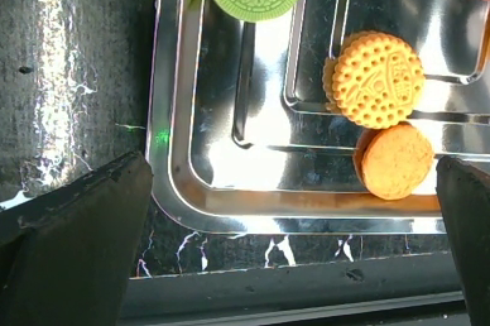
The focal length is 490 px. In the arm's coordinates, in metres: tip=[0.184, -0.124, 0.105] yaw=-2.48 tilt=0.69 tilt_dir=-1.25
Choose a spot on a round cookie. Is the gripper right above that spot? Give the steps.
Round cookie: pixel (378, 78)
Spot straight below the gripper: (245, 98)
Offset right in the image ~ 0.064 m
Offset up in the image ~ 0.010 m
Image right, in the arm's axes = (cos(yaw), sin(yaw)) = (cos(-2.48), sin(-2.48)) = (-0.789, -0.614)
Image up, in the arm's axes = (-sin(yaw), cos(yaw)) = (0.614, -0.789)
Move = offset right * image right + offset up * image up = 0.064 * (-0.789, -0.614) + 0.010 * (0.614, -0.789) = (-0.044, -0.047) m
New position = tip + move = (0.184, -0.124) + (-0.044, -0.047) = (0.140, -0.171) m
Distance to move = sqrt((-0.044)**2 + (-0.047)**2) = 0.064 m
Lined up (within 0.02 m)? 0.064 >= 0.02, so no
